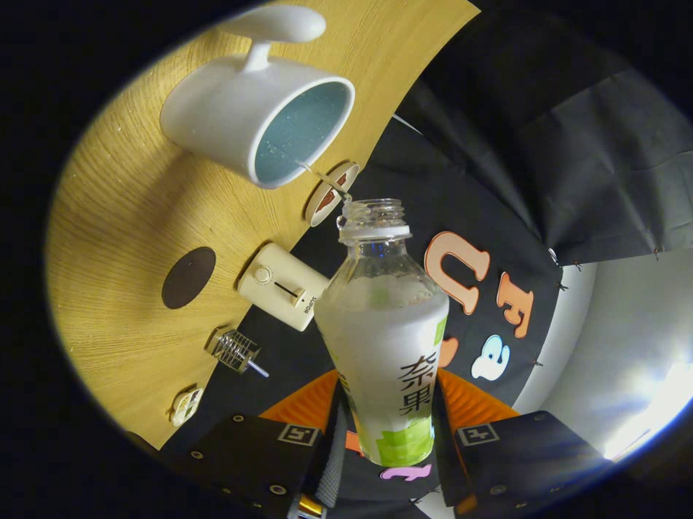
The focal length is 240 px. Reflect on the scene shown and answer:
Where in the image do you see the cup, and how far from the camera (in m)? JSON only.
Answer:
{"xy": [258, 118], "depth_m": 0.058}

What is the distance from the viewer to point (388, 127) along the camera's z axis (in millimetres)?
923

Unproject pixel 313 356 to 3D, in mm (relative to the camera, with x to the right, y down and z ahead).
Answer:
(-109, 325, 652)

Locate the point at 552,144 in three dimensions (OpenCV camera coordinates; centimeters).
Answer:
(78.3, -56.4, 57.4)

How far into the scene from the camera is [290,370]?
2.064 feet

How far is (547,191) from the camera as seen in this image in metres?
0.79

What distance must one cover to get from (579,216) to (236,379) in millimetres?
1693

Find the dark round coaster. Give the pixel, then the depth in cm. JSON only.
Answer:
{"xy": [188, 276], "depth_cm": 21.7}

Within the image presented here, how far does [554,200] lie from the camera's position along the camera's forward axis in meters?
0.80

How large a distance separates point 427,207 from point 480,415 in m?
0.91

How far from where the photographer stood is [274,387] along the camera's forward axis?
0.61m

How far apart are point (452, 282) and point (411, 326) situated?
839 millimetres

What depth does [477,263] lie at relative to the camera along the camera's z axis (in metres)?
0.89

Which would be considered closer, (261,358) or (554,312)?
(261,358)

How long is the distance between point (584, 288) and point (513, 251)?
1.34 meters

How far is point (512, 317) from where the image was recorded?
0.90 m

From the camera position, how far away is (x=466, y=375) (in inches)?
30.32

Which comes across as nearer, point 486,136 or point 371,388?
point 371,388

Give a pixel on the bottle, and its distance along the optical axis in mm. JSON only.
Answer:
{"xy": [385, 339], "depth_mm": 77}

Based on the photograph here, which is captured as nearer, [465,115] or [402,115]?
[465,115]
